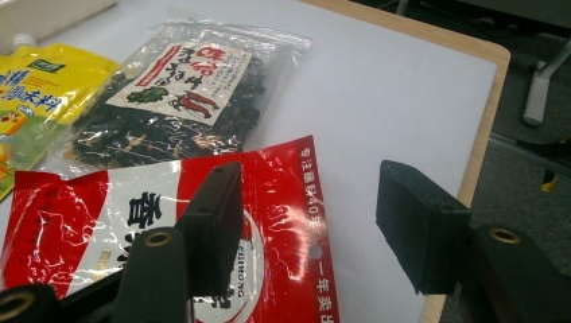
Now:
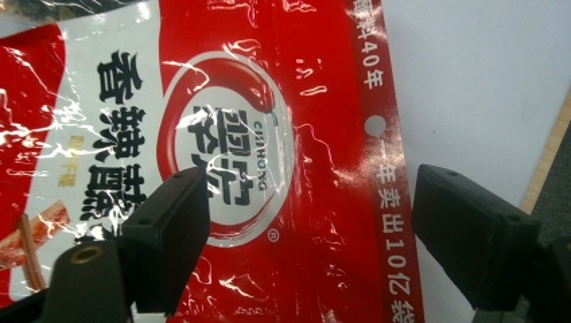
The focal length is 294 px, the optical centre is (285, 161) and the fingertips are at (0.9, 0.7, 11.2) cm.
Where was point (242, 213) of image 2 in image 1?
[225, 314]
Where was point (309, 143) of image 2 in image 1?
[274, 262]
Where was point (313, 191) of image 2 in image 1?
[275, 298]
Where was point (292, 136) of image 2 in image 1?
[263, 257]
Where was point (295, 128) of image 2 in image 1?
[265, 252]
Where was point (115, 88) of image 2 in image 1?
[140, 217]
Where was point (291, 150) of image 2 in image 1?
[262, 267]
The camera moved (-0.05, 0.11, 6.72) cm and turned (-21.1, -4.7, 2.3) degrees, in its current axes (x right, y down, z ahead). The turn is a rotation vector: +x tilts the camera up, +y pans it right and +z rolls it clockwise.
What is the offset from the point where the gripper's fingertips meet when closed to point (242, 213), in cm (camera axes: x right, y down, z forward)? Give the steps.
Same point in image 1: (225, 314)
Lens distortion: small, but there's too little parallax to triangulate reliably
Estimated depth ≈ 13.6 cm
Right of the camera = (x − centre x) × depth ÷ focal length = (242 − 285) × 13.6 ÷ 294 = -2.0 cm
Down from the camera = (y − centre y) × depth ÷ focal length = (213 − 161) × 13.6 ÷ 294 = 2.4 cm
From the fingertips = (right, down, depth) − fingertips = (-2.0, 2.4, 13.6) − (0.9, 0.7, 11.2) = (-2.9, 1.7, 2.4) cm
Between the fingers? no
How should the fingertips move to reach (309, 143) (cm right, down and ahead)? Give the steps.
Same point in image 1: (274, 262)
Lens distortion: small
With the camera's turn undone = (274, 262) rotated by (21.1, 4.7, -2.3) degrees = (300, 150)
Parallax in x = 300 − 309 = -9 px, too small to triangulate
Estimated depth ≈ 13.8 cm
Right of the camera = (x − centre x) × depth ÷ focal length = (309 − 285) × 13.8 ÷ 294 = 1.1 cm
Down from the camera = (y − centre y) × depth ÷ focal length = (143 − 161) × 13.8 ÷ 294 = -0.8 cm
From the fingertips = (right, down, depth) − fingertips = (1.1, -0.8, 13.8) − (0.9, 0.7, 11.2) = (0.2, -1.5, 2.6) cm
Between the fingers? no
